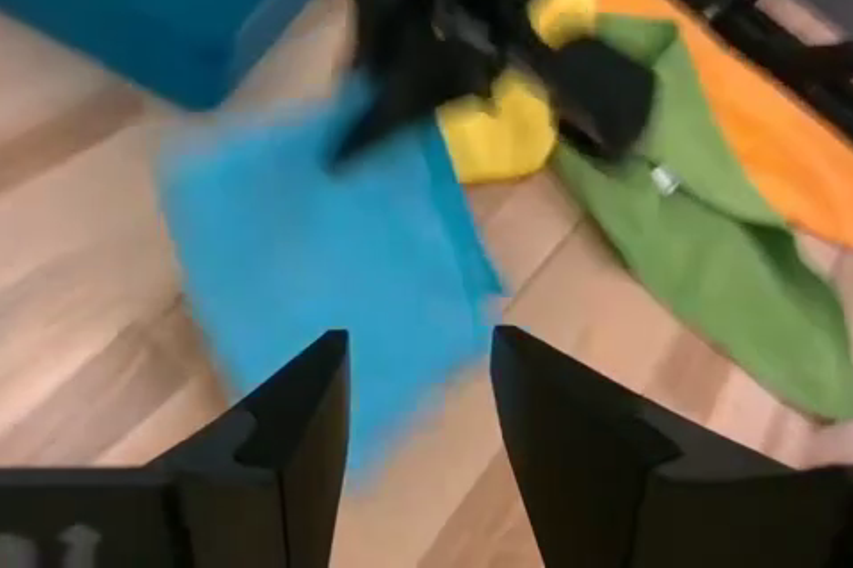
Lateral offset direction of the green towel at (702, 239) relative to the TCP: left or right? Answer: right
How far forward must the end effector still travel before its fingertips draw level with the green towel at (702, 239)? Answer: 26.6 cm
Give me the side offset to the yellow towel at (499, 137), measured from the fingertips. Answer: right 7.7 cm
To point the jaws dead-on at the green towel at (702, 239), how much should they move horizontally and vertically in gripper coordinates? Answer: right 21.4 cm, then down 6.6 cm
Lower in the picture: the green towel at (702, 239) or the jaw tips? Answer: the jaw tips
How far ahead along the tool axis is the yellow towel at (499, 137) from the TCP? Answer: 28.6 cm
